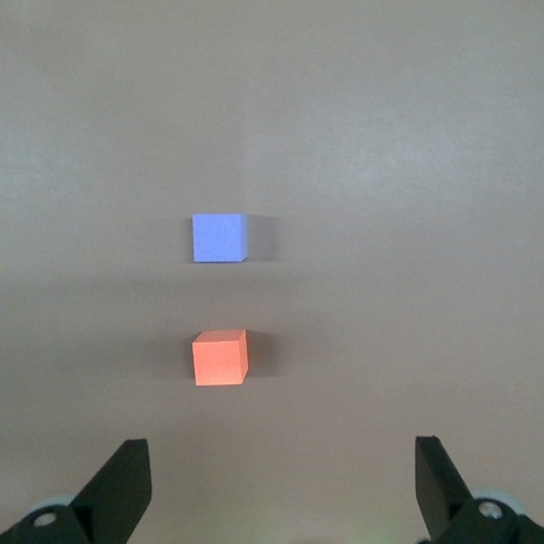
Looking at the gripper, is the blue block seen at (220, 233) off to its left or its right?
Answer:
Left
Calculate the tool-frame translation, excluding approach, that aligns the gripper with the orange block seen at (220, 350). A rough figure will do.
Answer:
0.11 meters left and 0.08 meters down
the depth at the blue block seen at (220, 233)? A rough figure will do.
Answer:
0.57 meters
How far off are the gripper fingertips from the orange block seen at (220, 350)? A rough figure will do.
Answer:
0.45 meters
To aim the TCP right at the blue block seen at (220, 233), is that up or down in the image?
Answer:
Up
